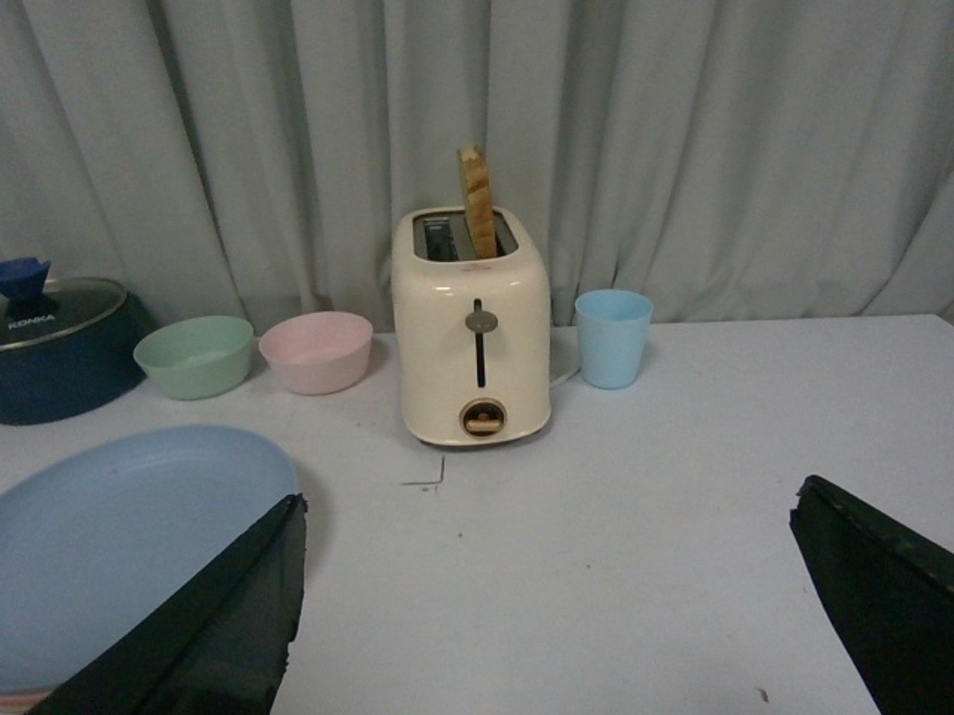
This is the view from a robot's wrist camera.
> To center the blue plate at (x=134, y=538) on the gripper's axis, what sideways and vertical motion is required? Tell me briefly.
Move the gripper 26.5 centimeters left and 26.2 centimeters down.
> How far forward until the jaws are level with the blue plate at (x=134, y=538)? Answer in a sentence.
Only counting the approach direction, the blue plate at (x=134, y=538) is forward of the fingertip plane by 23.8 centimeters.
